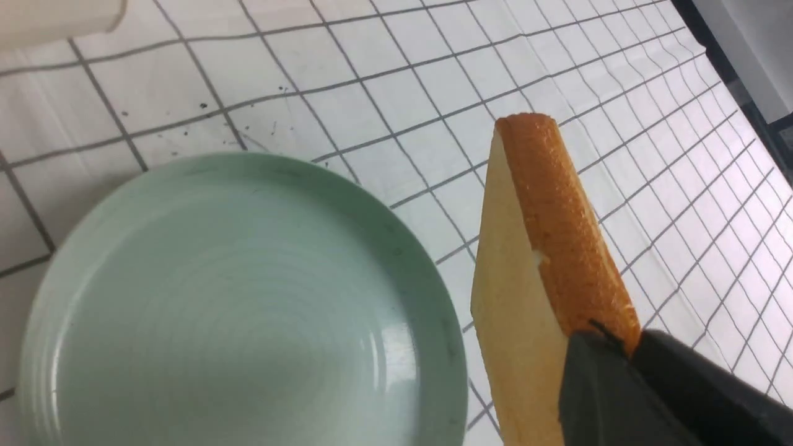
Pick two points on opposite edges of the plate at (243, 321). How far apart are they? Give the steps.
Actual size ~ 18.5 cm
Edge pixels: (35, 299), (450, 299)
Apparent size = 450 - 35 = 415 px
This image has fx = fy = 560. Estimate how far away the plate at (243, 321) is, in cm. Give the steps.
Depth = focal length * actual size / apparent size = 560 * 18.5 / 415 = 25.0 cm
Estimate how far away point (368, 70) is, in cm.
37.3
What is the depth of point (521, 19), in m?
0.530
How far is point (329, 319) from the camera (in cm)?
26.8
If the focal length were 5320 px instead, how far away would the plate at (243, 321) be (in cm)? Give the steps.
Depth = focal length * actual size / apparent size = 5320 * 18.5 / 415 = 237.2 cm
